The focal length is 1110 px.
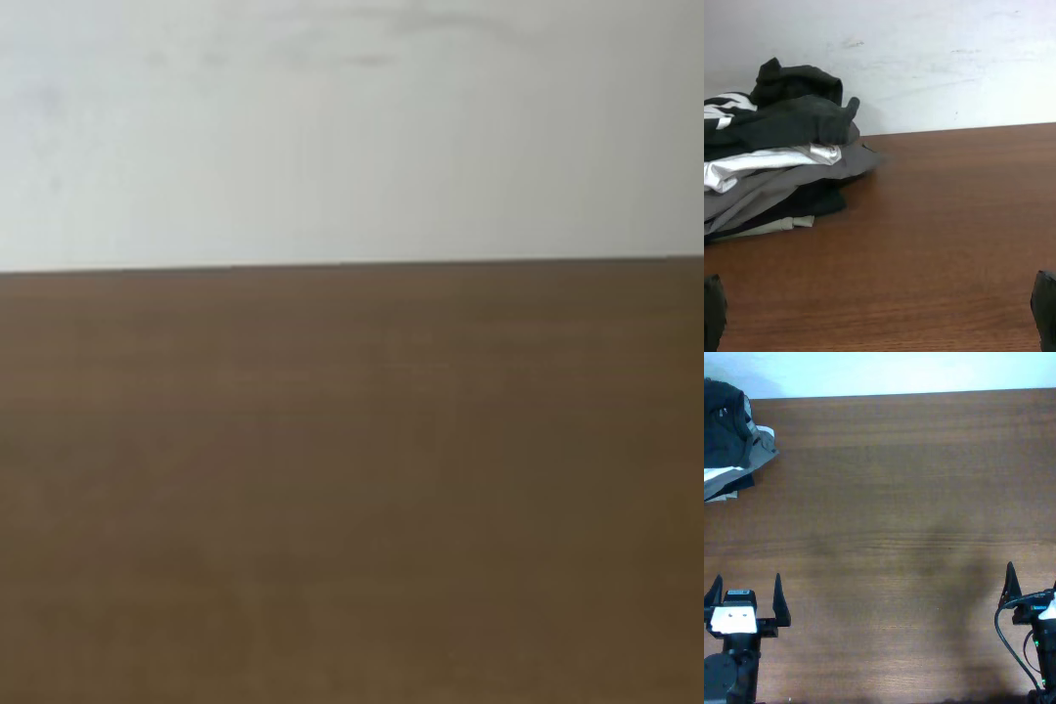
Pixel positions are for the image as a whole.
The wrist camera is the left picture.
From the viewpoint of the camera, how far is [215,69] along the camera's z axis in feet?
1.869

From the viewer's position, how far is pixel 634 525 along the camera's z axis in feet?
1.377

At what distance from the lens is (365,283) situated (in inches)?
23.82

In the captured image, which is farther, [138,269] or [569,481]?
[138,269]

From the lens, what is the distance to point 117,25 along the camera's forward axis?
0.553 meters

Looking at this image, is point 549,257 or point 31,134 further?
point 549,257

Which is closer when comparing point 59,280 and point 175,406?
point 175,406

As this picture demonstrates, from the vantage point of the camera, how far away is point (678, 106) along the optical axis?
607 mm

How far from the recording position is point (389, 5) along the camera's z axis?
22.26 inches

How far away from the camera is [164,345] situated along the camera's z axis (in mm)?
538

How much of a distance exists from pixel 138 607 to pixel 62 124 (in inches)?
11.92

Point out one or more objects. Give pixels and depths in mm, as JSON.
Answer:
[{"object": "white wall", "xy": [168, 22], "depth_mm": 556}]

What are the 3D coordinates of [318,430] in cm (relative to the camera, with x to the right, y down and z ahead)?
(-1.6, 3.3, 47.1)

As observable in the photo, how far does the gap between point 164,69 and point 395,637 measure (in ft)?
1.096

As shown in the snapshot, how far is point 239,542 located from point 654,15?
0.357 meters

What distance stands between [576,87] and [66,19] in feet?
0.870

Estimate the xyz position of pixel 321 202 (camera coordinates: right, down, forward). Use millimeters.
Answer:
(-19, -82, 611)

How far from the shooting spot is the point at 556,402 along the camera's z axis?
498mm
